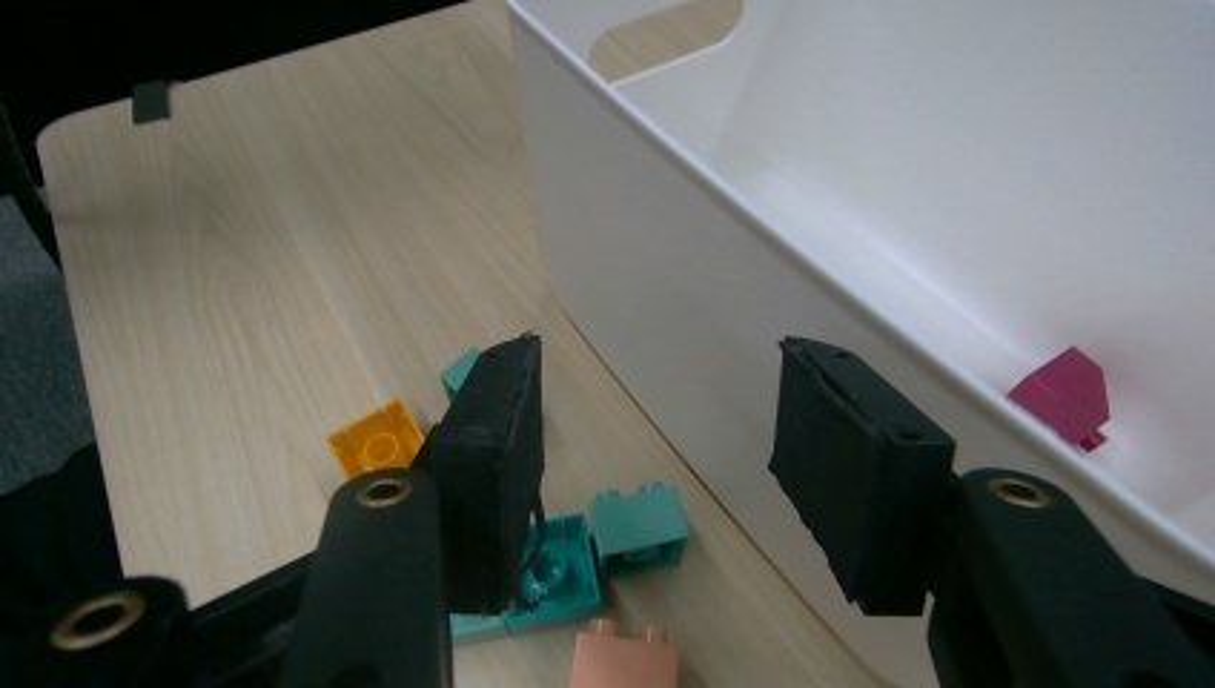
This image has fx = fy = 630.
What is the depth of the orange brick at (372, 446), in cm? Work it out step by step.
Physical size ≈ 3.1 cm
Edges: (340, 463), (417, 424)
Size in pixels = √((417 - 340)² + (463 - 424)²) = 86 px
Distance from the camera = focal length × physical size / size in pixels = 630 × 3.1 / 86 = 22.7 cm
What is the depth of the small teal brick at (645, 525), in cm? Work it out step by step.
Physical size ≈ 3.2 cm
Edges: (595, 538), (687, 515)
Size in pixels = √((687 - 595)² + (538 - 515)²) = 95 px
Distance from the camera = focal length × physical size / size in pixels = 630 × 3.2 / 95 = 21.2 cm
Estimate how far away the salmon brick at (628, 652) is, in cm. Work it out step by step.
Physical size ≈ 3.1 cm
Edges: (574, 652), (677, 652)
Size in pixels = 677 - 574 = 103 px
Distance from the camera = focal length × physical size / size in pixels = 630 × 3.1 / 103 = 19.0 cm
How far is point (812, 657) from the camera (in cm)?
21.6
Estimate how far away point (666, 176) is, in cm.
14.9
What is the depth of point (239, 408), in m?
0.271
